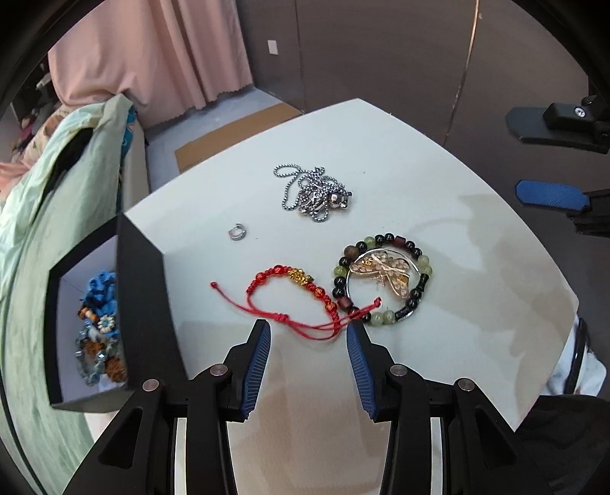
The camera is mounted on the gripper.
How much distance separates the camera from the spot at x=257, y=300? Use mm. 146 mm
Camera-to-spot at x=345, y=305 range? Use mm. 136 mm
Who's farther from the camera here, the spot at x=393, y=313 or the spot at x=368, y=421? the spot at x=393, y=313
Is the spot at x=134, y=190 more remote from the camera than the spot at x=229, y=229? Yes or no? yes
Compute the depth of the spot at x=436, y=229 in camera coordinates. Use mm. 157 mm
